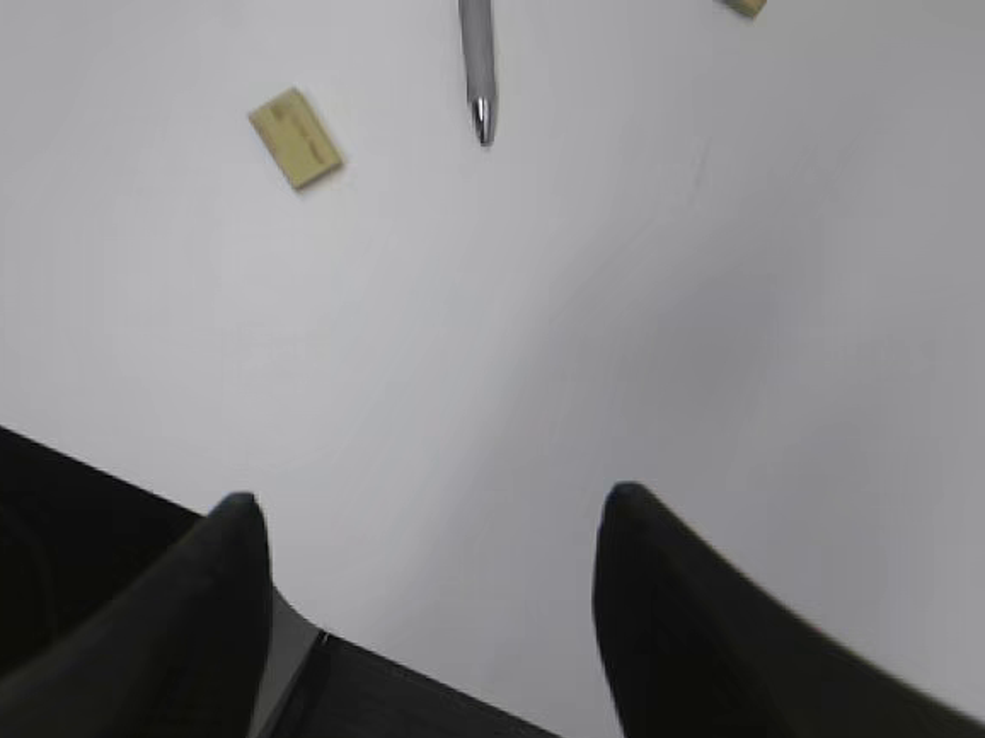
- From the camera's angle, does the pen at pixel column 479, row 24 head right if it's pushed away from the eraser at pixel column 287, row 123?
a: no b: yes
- b
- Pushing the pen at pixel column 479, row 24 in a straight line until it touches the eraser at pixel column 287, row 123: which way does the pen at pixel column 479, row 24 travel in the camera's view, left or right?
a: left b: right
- a
